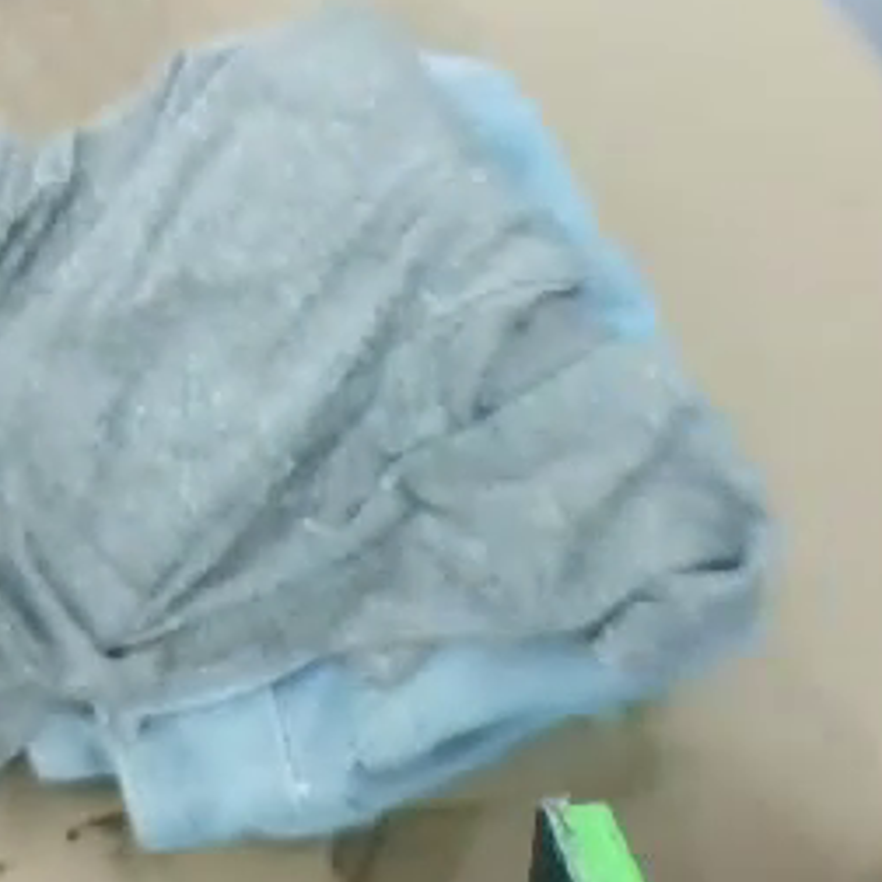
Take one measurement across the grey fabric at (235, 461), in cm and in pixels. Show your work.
Actual size: about 15.2 cm
Edge pixels: (170, 66), (272, 677)
Apparent size = sqrt((272 - 170)^2 + (677 - 66)^2) = 619 px
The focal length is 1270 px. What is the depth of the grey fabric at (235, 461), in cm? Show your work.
Depth = focal length * actual size / apparent size = 1270 * 15.2 / 619 = 31.2 cm
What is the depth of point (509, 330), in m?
0.29
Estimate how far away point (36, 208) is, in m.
0.28
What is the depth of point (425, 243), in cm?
28.3
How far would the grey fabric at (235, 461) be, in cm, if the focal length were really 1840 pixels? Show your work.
Depth = focal length * actual size / apparent size = 1840 * 15.2 / 619 = 45.2 cm
